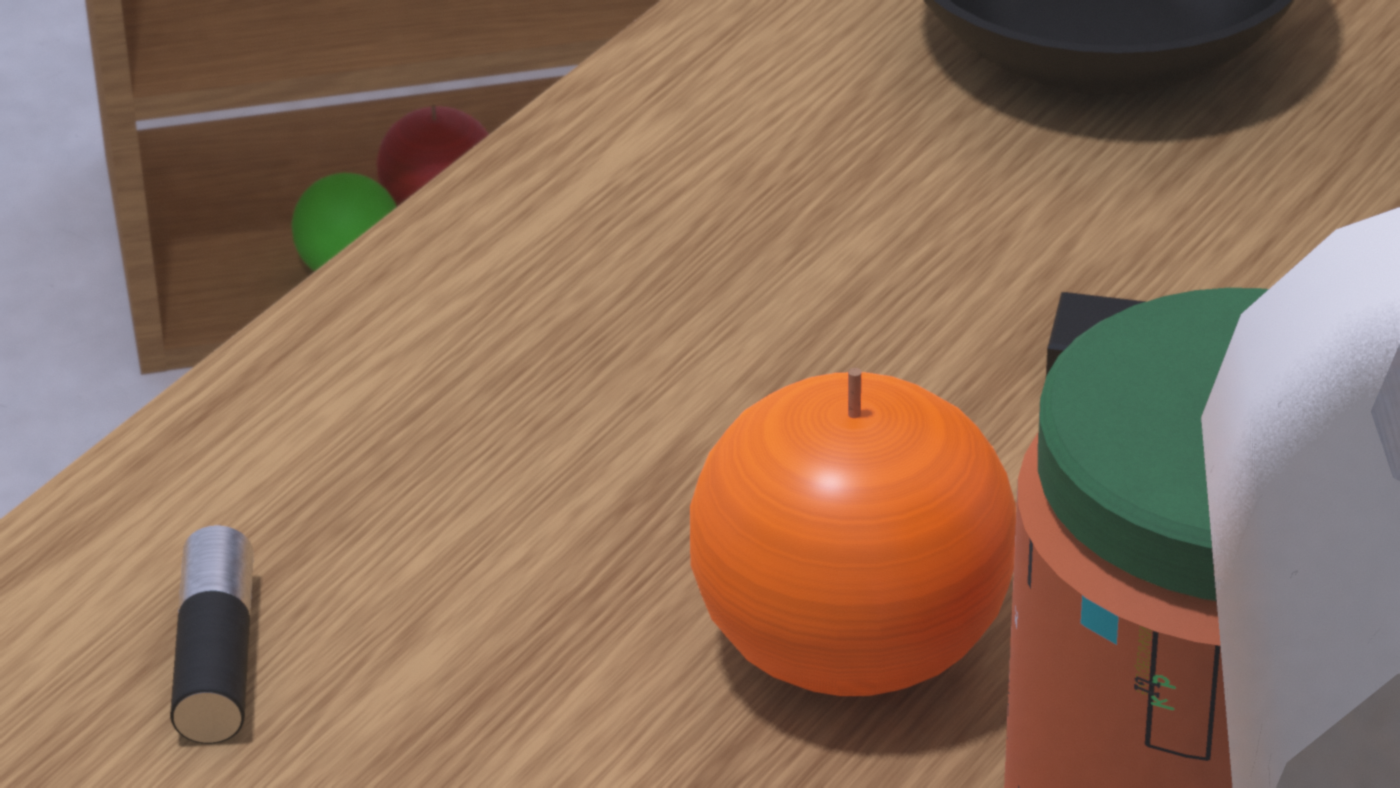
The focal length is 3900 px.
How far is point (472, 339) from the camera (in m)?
0.857
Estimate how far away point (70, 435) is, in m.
2.309
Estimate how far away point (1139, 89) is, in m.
0.915
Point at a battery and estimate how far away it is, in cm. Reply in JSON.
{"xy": [212, 635], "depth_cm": 75.8}
